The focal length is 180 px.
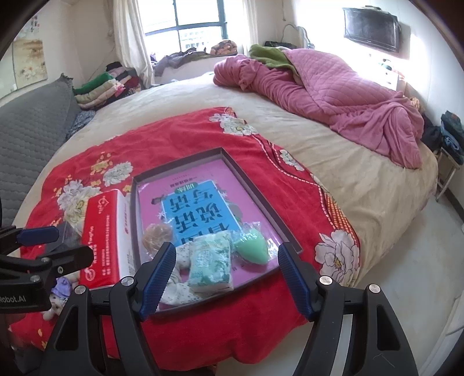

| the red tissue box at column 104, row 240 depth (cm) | 19.8 |
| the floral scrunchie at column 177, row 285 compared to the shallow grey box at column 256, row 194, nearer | floral scrunchie |
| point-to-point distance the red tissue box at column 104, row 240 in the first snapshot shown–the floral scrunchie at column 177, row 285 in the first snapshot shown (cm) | 11.7 |
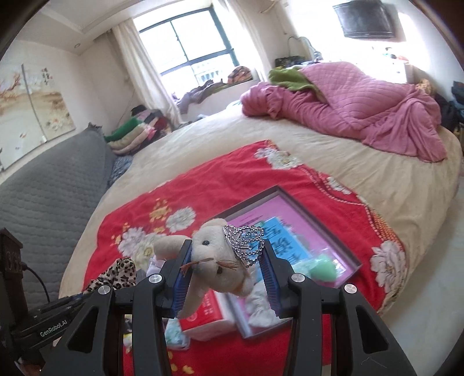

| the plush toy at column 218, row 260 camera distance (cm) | 10.4 |
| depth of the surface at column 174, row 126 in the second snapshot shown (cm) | 243.4 |
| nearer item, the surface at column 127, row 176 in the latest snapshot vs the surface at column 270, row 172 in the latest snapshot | surface at column 270, row 172 in the latest snapshot |
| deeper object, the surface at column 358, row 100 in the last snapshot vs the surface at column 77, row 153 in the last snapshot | surface at column 77, row 153 in the last snapshot |
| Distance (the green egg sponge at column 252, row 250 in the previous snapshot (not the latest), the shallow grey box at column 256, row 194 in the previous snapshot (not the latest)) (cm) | 11.8 |
